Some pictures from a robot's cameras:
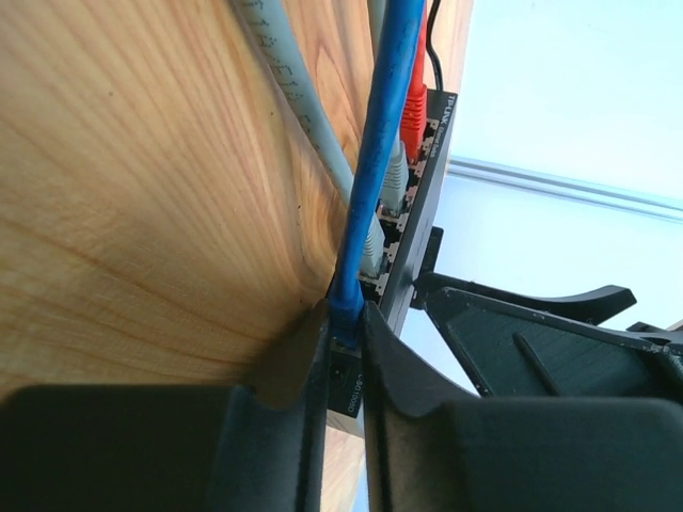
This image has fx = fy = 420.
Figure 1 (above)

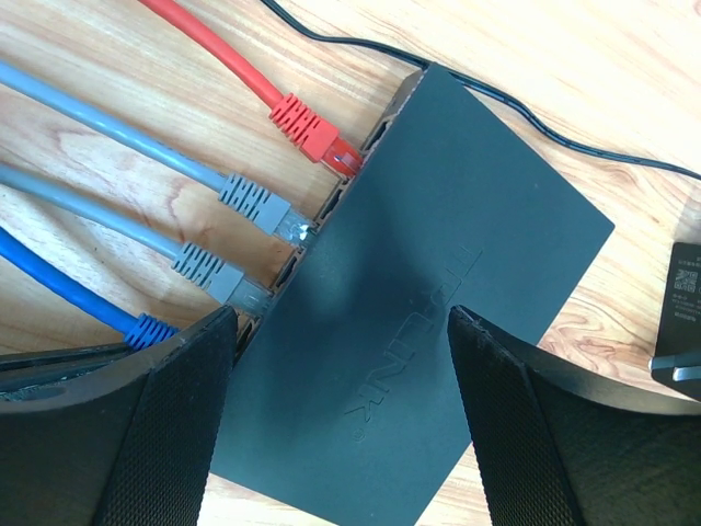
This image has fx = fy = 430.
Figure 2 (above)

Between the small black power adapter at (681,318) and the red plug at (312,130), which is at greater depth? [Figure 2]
The small black power adapter, it's more distant.
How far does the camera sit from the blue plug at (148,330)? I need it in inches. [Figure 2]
It's 5.5 inches away.
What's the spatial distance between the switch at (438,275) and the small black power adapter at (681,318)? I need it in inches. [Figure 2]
Best guess: 5.6 inches.
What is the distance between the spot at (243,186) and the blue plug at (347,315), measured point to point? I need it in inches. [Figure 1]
Roughly 2.3 inches in a straight line.
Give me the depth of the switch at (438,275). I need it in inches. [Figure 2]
Somewhere near 5.9 inches.
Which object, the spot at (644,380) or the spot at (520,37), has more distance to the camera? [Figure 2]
The spot at (644,380) is more distant.
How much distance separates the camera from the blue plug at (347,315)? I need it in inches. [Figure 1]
Maybe 5.0 inches.
